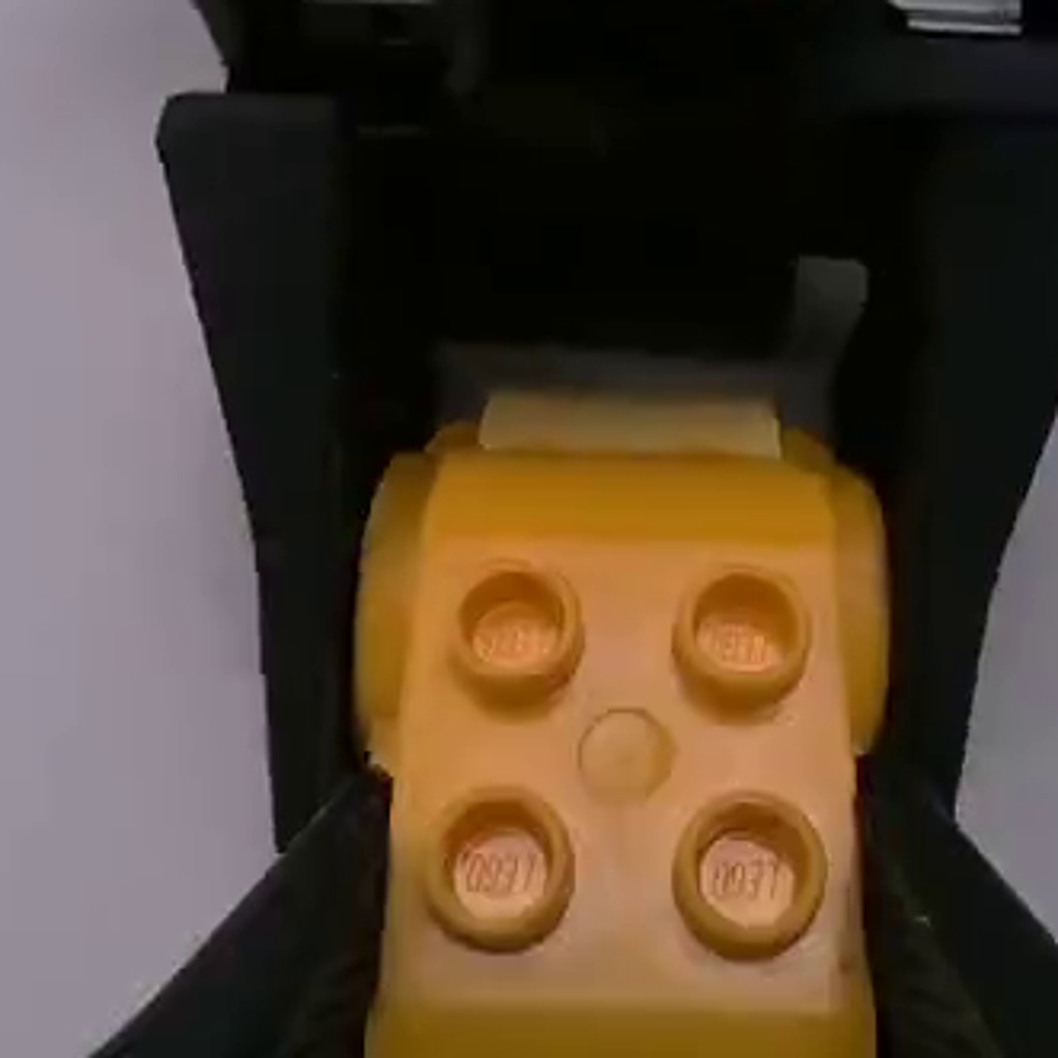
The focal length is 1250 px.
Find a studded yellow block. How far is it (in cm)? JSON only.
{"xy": [628, 688], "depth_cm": 9.1}
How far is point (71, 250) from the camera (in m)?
0.203
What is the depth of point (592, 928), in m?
0.082
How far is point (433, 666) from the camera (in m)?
0.092
